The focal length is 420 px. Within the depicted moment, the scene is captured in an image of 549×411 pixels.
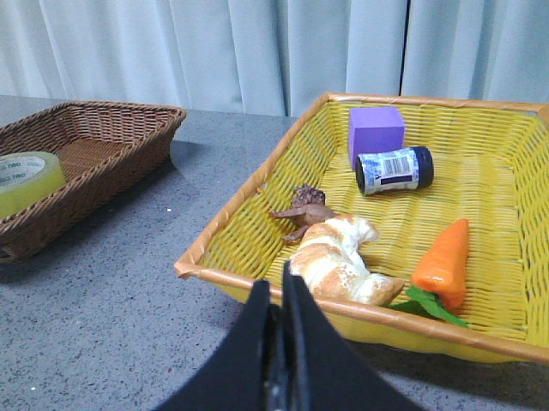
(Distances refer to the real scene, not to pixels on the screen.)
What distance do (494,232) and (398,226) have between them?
0.090 m

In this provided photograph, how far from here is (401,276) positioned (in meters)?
0.372

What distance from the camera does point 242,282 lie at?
11.42 inches

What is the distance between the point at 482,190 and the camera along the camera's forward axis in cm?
48.1

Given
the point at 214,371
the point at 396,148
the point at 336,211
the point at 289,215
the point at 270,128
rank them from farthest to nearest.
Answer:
the point at 270,128 > the point at 396,148 > the point at 336,211 > the point at 289,215 > the point at 214,371

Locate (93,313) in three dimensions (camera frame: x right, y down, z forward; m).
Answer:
(-0.154, 0.102, 0.368)

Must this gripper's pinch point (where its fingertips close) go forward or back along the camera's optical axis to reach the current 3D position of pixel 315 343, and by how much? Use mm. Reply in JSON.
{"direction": "back", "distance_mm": 37}

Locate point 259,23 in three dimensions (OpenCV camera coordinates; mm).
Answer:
(-20, -279, 688)

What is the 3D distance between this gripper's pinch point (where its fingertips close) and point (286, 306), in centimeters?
2.1

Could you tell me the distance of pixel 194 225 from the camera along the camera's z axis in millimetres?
476

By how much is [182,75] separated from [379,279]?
622 mm

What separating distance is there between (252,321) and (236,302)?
0.290m

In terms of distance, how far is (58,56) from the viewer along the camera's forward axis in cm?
88.1

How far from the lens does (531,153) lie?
0.484m

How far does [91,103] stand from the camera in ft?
2.192

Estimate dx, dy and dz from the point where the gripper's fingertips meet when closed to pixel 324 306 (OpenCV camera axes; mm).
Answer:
(31, 39, 154)

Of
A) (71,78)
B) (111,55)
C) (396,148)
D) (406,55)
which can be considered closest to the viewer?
(396,148)

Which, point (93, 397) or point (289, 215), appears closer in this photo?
point (93, 397)

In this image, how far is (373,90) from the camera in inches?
26.99

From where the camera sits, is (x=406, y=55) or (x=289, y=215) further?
(x=406, y=55)

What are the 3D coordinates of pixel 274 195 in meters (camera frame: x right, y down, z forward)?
(0.002, 0.000, 0.446)

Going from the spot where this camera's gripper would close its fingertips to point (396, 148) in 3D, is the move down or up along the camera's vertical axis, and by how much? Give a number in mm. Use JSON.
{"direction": "up", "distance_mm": 89}

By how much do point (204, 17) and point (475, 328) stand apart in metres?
0.627

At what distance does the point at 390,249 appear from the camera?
404mm

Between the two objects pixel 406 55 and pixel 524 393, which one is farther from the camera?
pixel 406 55

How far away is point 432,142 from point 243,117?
0.341 meters

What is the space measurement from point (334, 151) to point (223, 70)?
304 mm
